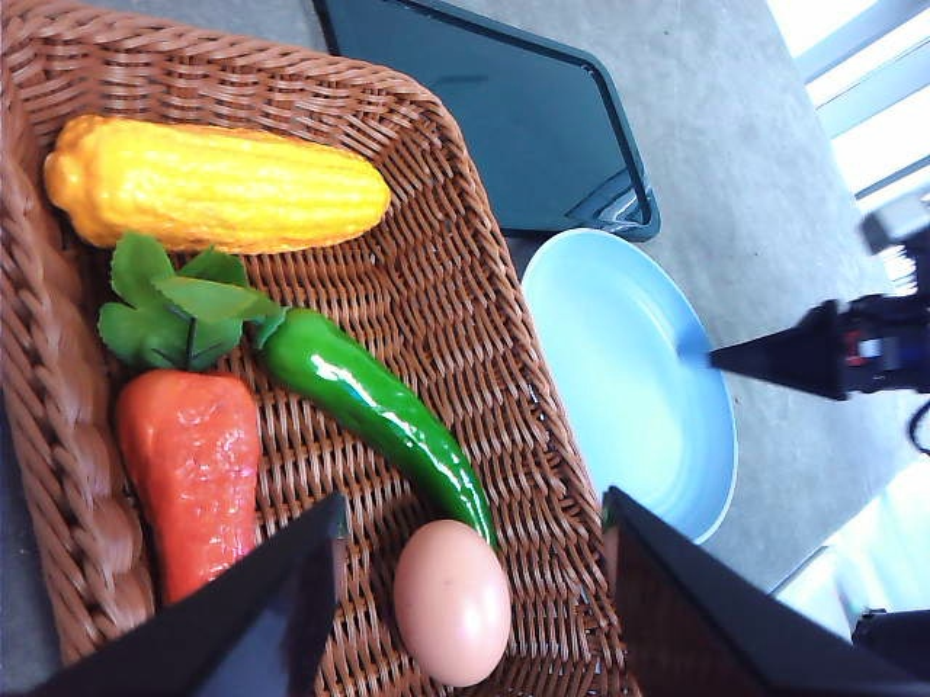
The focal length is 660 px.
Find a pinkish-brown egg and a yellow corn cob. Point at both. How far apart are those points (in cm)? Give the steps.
Pinkish-brown egg: at (452, 601), depth ≈ 23.8 cm
Yellow corn cob: at (220, 183), depth ≈ 22.9 cm
Difference in the image plane ≈ 16.8 cm
Depth difference = 23.8 - 22.9 = 0.9 cm
Distance = √(difference in the image plane² + depth difference²) = √(16.8² + 0.9²) = 16.8 cm
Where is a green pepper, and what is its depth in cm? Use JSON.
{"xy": [378, 413], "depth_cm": 25.9}
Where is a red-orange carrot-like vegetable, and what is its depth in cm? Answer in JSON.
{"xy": [189, 458], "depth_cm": 20.3}
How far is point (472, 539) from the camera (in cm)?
25.8
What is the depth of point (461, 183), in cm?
30.5
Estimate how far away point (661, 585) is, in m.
0.09
